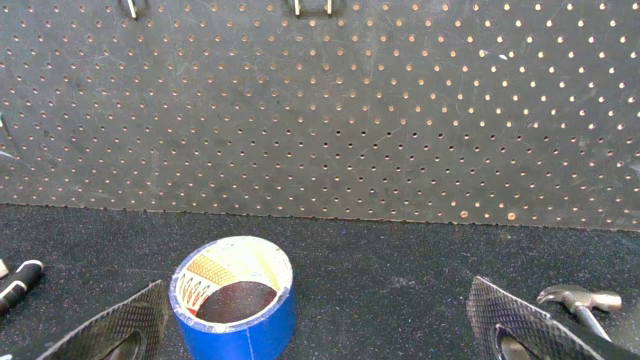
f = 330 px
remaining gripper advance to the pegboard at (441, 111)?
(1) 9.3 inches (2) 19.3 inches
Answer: 1
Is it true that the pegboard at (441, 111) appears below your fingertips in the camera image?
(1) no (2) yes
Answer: 1
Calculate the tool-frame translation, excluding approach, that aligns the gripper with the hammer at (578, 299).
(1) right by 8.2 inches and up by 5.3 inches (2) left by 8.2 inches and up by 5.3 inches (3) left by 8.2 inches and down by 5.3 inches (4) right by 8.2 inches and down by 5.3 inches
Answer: 4
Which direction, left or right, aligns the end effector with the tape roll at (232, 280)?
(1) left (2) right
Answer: 1
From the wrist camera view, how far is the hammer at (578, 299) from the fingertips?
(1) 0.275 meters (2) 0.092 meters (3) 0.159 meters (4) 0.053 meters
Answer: 1
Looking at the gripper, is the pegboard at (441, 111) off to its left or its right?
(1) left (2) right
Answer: 2
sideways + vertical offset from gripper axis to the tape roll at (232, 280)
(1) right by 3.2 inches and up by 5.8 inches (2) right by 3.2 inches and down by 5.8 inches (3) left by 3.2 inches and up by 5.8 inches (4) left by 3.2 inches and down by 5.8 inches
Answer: 4
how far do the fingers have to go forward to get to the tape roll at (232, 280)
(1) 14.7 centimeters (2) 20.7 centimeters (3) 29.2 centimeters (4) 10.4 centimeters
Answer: 1
